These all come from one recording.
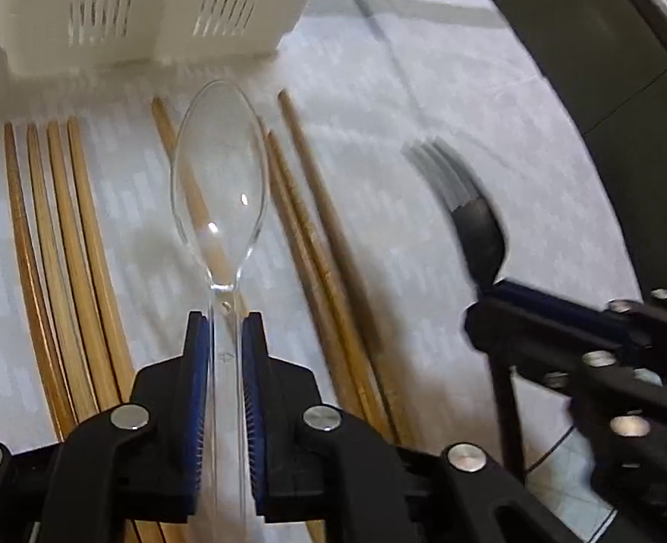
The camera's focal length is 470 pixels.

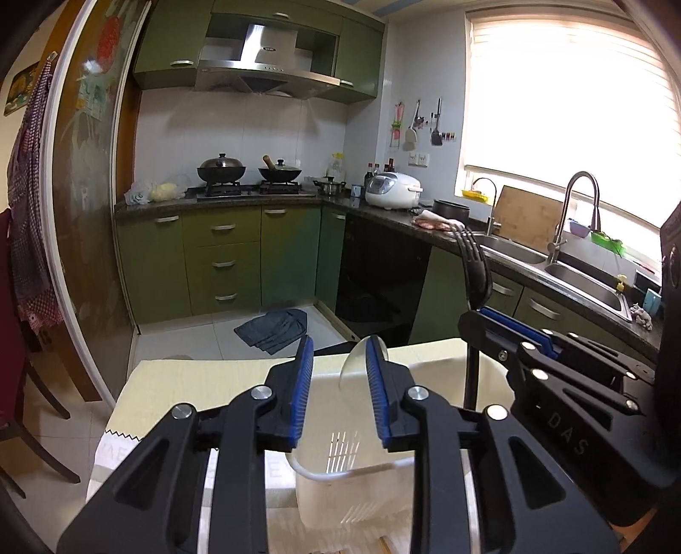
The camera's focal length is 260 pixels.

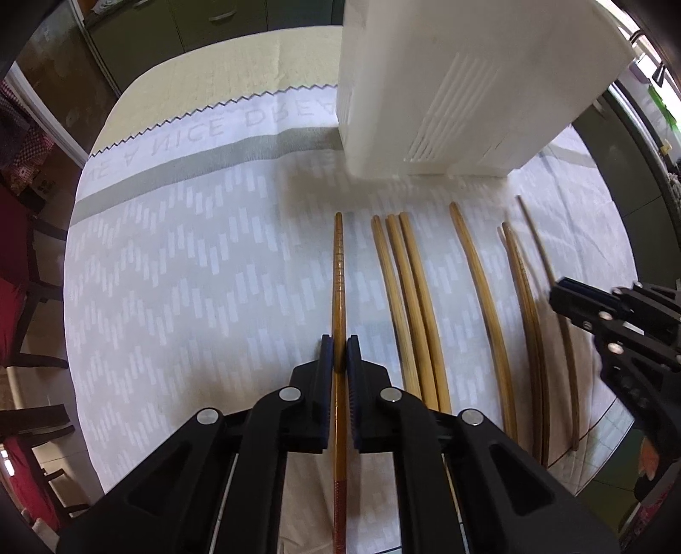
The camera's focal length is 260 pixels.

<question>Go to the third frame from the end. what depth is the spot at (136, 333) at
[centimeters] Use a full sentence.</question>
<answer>The z-distance from the camera to the spot at (136, 333) is 15.0 cm.</answer>
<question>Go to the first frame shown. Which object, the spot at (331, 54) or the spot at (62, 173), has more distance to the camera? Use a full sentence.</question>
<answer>Between the spot at (331, 54) and the spot at (62, 173), the one lying at greater depth is the spot at (331, 54).</answer>
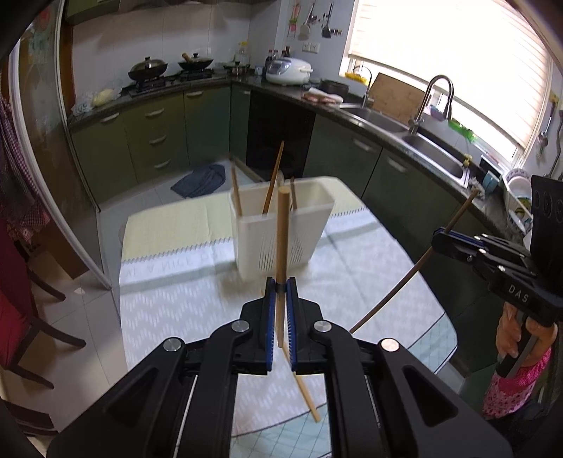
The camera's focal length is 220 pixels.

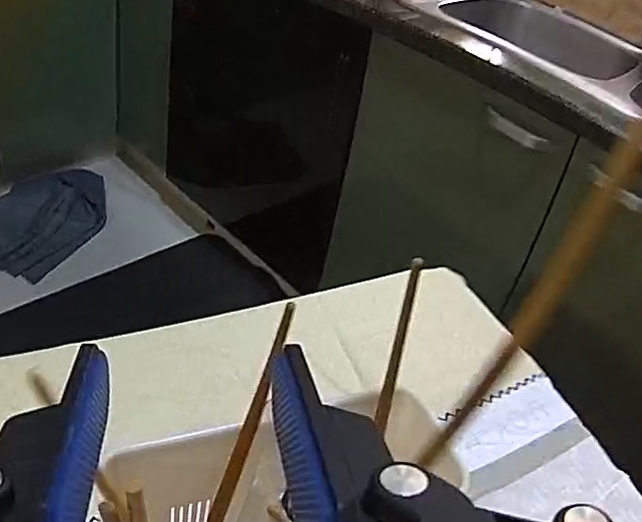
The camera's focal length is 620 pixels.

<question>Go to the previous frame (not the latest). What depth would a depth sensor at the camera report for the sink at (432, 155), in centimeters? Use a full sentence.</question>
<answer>From the lens, the sink at (432, 155) is about 84.6 cm away.</answer>
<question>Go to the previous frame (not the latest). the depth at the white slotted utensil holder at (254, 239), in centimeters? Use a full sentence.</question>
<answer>The depth of the white slotted utensil holder at (254, 239) is 28.7 cm.</answer>
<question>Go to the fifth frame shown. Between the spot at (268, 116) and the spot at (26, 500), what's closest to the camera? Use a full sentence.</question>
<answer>Depth-wise, of the spot at (268, 116) and the spot at (26, 500), the nearer is the spot at (26, 500).</answer>
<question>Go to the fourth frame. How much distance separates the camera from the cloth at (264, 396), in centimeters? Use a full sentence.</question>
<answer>From the look of it, the cloth at (264, 396) is 24.2 cm from the camera.</answer>
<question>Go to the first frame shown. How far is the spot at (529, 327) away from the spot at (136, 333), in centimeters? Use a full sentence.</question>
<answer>In the real scene, the spot at (529, 327) and the spot at (136, 333) are separated by 12.5 cm, point to point.</answer>
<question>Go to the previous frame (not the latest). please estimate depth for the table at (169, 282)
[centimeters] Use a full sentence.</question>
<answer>The range from the camera to the table at (169, 282) is 34.4 cm.</answer>
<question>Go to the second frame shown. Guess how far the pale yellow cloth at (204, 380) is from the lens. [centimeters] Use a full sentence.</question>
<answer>From the lens, the pale yellow cloth at (204, 380) is about 30.5 cm away.</answer>
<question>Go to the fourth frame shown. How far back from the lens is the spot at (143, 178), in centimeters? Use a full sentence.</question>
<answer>Seen from the camera, the spot at (143, 178) lies at a depth of 145.1 cm.</answer>
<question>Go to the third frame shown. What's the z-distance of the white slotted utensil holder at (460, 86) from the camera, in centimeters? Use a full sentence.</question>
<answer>The range from the camera to the white slotted utensil holder at (460, 86) is 7.7 cm.</answer>
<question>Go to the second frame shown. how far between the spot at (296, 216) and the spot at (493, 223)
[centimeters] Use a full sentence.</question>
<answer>The 3D distance between the spot at (296, 216) and the spot at (493, 223) comes to 113.0 cm.</answer>
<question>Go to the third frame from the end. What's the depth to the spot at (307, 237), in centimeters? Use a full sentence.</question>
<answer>The range from the camera to the spot at (307, 237) is 14.0 cm.</answer>
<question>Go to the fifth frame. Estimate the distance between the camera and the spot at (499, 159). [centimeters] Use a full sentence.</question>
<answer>The spot at (499, 159) sits 92.7 cm from the camera.</answer>
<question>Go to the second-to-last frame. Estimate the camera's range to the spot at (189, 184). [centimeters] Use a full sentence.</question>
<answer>The depth at the spot at (189, 184) is 164.8 cm.</answer>
